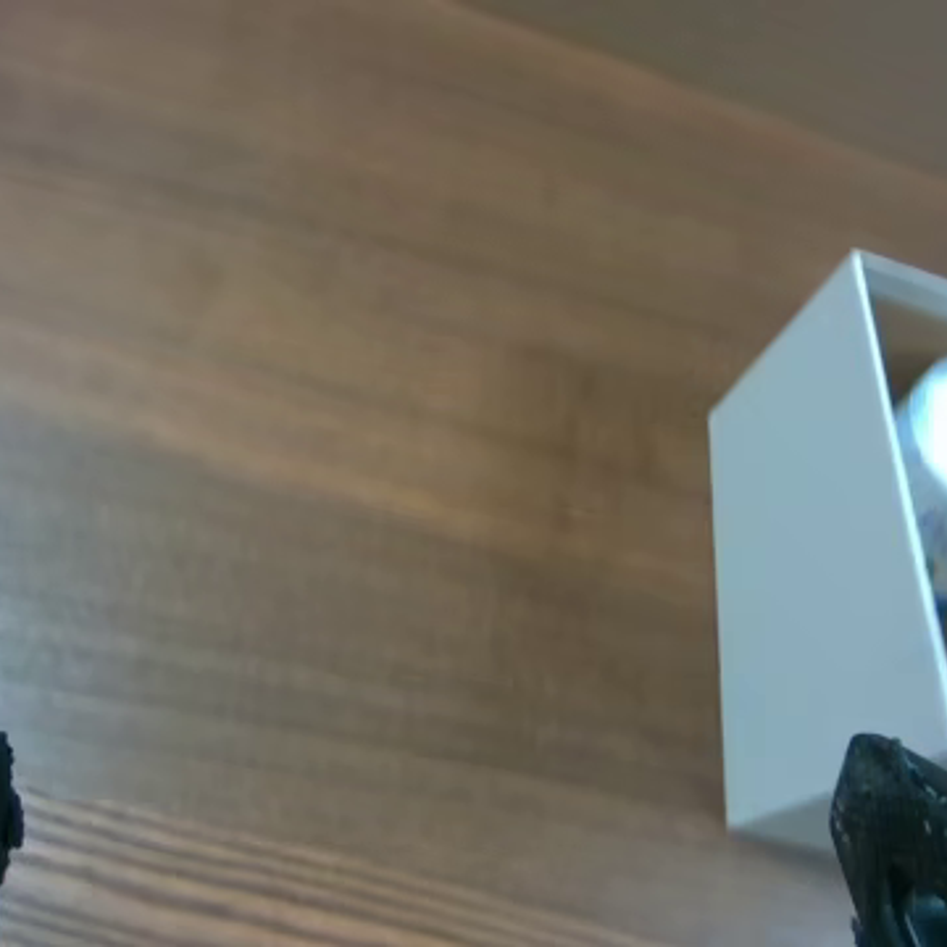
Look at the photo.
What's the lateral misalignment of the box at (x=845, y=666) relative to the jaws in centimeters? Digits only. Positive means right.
12.4
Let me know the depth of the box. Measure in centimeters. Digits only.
25.2
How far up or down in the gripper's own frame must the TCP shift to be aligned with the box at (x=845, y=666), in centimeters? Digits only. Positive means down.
9.0
